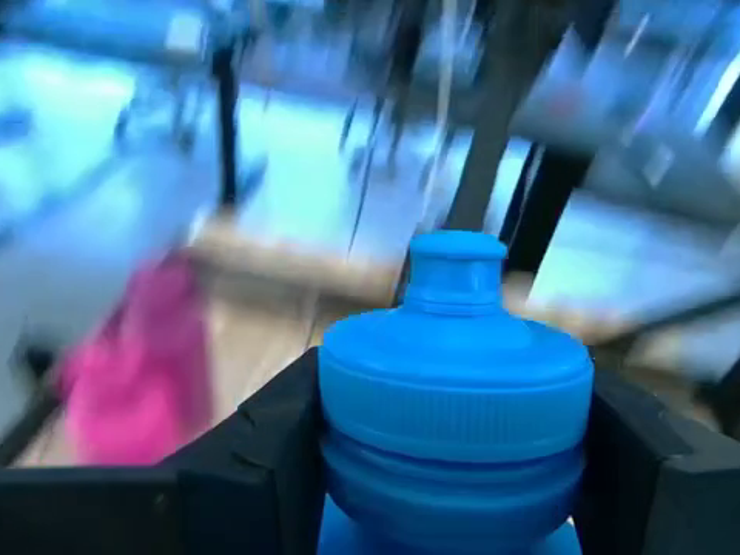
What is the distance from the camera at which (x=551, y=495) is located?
75 millimetres

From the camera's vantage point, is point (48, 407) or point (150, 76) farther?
point (150, 76)

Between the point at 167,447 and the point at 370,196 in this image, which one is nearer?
the point at 167,447

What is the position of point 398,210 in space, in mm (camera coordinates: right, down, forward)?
(150, -349, 2608)

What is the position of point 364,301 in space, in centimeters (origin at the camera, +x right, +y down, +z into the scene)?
(-0.7, 3.4, 70.4)

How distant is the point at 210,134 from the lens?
120.73 inches

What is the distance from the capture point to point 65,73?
3.436 metres

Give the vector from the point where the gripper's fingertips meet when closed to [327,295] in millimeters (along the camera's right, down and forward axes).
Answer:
(-71, 5, 596)

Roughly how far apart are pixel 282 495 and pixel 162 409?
366mm

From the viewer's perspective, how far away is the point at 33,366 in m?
0.550

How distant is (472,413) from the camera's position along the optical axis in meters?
0.070

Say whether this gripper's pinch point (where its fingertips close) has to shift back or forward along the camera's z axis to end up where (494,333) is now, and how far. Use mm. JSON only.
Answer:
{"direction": "back", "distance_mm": 28}

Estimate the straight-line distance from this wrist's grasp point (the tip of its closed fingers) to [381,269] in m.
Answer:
0.657

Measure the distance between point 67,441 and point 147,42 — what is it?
2.613 metres

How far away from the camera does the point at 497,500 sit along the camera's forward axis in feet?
0.240

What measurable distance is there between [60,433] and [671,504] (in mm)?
578

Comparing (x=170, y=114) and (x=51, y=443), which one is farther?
(x=170, y=114)

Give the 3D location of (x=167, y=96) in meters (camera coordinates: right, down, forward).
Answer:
(-1.314, -1.175, 3.255)

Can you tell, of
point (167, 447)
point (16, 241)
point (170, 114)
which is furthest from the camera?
point (170, 114)

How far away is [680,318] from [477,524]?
24.62 inches

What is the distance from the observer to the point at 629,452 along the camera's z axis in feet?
0.224

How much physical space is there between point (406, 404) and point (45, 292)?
219.0 centimetres

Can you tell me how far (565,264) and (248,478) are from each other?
2418 mm

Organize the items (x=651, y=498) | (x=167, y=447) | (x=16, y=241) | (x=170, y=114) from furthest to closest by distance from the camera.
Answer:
(x=170, y=114), (x=16, y=241), (x=167, y=447), (x=651, y=498)

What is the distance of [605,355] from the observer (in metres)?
0.658

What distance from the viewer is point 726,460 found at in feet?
0.194

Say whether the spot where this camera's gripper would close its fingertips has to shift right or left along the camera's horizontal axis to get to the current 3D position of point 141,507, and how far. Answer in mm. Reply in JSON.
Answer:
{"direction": "left", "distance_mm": 30}
